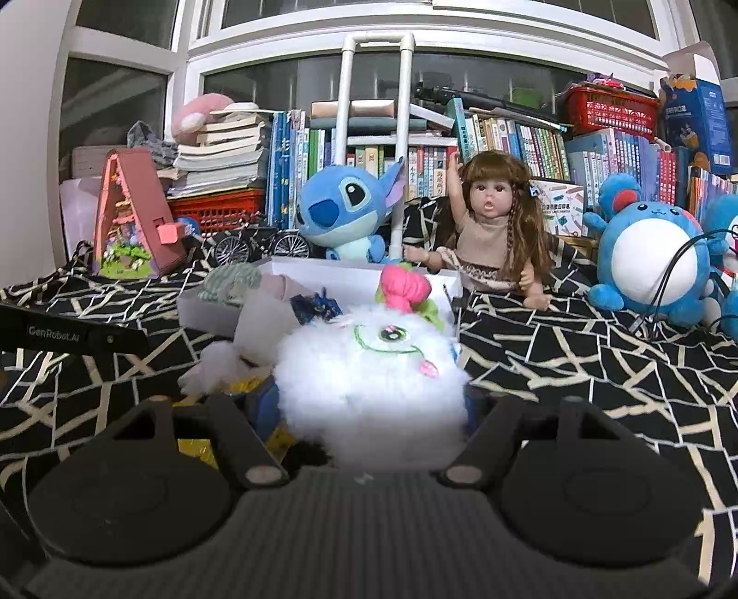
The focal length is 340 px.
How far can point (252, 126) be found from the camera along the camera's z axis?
592 mm

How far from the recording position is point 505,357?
1.015 ft

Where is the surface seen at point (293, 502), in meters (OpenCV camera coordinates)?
(-0.012, 0.034, 0.048)

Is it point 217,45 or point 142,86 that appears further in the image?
point 217,45

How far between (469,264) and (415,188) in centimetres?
18.3

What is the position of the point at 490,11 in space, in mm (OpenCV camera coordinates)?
(292, -656, 554)

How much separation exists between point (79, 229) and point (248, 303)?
61.2 cm

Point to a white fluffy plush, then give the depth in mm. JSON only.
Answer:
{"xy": [369, 364], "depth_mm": 118}

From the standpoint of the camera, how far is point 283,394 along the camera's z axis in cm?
11.4

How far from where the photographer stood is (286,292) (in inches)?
14.10

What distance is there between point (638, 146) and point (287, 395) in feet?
2.536

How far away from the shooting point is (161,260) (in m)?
0.538

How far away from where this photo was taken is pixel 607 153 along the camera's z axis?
0.497m

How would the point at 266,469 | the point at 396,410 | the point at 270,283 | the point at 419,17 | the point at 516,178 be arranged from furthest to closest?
the point at 419,17 > the point at 516,178 > the point at 270,283 > the point at 396,410 > the point at 266,469

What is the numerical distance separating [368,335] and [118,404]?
0.223m

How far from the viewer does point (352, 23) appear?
65.7 cm

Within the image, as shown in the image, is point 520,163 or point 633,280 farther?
point 520,163

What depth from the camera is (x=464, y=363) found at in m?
0.303
